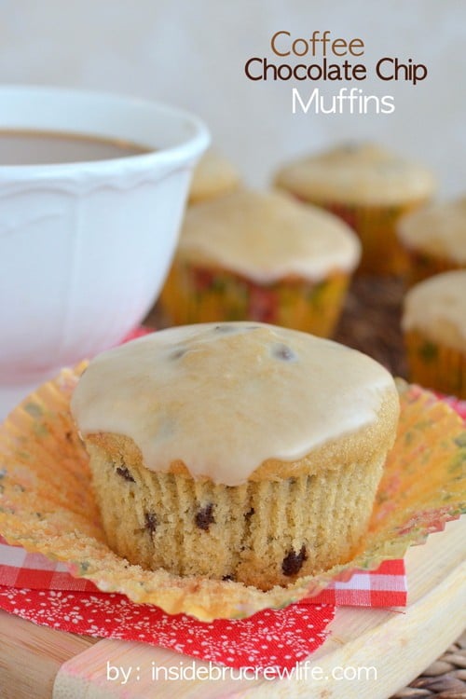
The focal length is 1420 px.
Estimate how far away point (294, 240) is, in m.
0.528
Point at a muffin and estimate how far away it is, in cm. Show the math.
Pixel: (237, 448)
Opposite edges: (86, 445), (385, 454)
Span in the image = √((385 - 86)² + (454 - 445)²) = 299 px
Physical span ≈ 6.5 cm
Depth = focal length · physical span / span in the image = 1420 · 6.5 / 299 = 30.9 cm
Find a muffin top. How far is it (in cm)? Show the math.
Pixel: (239, 401)
Opposite edges: (75, 392), (396, 409)
Span in the image = √((396 - 75)² + (409 - 392)²) = 321 px
Physical span ≈ 7.0 cm
Depth = focal length · physical span / span in the image = 1420 · 7.0 / 321 = 31.0 cm
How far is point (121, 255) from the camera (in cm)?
37.9
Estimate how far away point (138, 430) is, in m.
0.303
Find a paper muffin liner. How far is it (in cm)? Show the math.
Pixel: (253, 298)
Opposite edges: (162, 293), (341, 306)
Span in the image = √((341 - 162)² + (306 - 293)²) = 179 px
Physical span ≈ 6.7 cm
Depth = focal length · physical span / span in the image = 1420 · 6.7 / 179 = 53.2 cm
